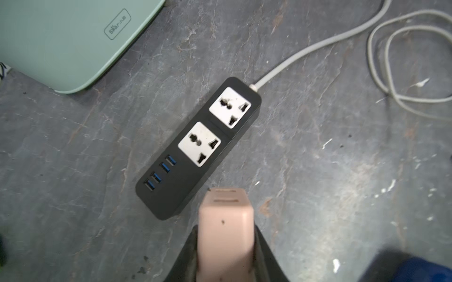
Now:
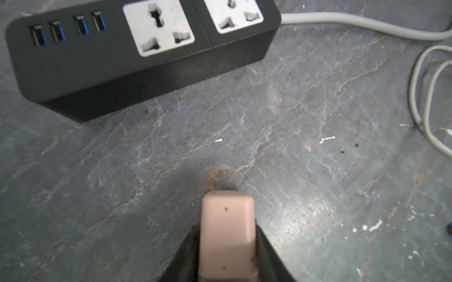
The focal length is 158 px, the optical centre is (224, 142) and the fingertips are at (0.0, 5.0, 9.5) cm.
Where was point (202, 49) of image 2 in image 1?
[227, 144]
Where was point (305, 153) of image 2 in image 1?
[316, 161]
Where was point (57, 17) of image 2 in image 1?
[152, 170]
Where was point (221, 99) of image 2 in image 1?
[246, 156]
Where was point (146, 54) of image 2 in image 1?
[201, 164]
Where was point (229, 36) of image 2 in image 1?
[237, 126]
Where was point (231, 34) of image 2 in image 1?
[237, 125]
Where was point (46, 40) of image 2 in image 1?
[153, 185]
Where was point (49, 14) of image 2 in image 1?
[148, 171]
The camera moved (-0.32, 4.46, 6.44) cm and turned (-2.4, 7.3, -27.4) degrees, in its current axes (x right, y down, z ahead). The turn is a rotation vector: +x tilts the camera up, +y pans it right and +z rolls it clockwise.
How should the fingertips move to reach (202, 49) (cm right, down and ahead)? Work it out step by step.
Match in image 1: (227, 144)
Lens distortion: small
Corrected for the turn = (227, 144) rotated by (2.4, -7.3, 27.4) degrees = (208, 134)
Parallax in y = 134 - 49 = 85 px
Pixels from centre = 134 - 142 = -8 px
Depth = (focal length × move down - pixels from centre × move ahead) / parallax = (158 × 4.46 - (-8) × 6.44) / 85 = (704.68 - (-51.52)) / 85 = 756.2 / 85 = 8.9 cm
Right of the camera ≈ -1.3 cm
Down from the camera ≈ -4.9 cm
Offset = (right, down, depth) - fingertips = (-1.3, -4.9, 8.9) - (0.0, 5.0, 9.5) = (-1.3, -9.9, -0.6) cm
If I closed now, would that point be between the fingertips? no
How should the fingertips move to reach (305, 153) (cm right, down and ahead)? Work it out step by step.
Match in image 1: (316, 161)
Lens distortion: small
Corrected for the turn = (316, 161) rotated by (2.4, -7.3, 27.4) degrees = (275, 187)
Parallax in y = 187 - 153 = 34 px
Pixels from centre = 187 - 142 = 45 px
Depth = (focal length × move down - pixels from centre × move ahead) / parallax = (158 × 4.46 - 45 × 6.44) / 34 = (704.68 - 289.8) / 34 = 414.88 / 34 = 12.2 cm
Right of the camera = (x - centre x) × depth / focal length = (305 - 224) × 12.2 / 158 = 6.3 cm
Down from the camera = (y - centre y) × depth / focal length = (153 - 142) × 12.2 / 158 = 0.8 cm
Offset = (right, down, depth) - fingertips = (6.3, 0.8, 12.2) - (0.0, 5.0, 9.5) = (6.3, -4.2, 2.7) cm
If I closed now, would that point be between the fingertips? no
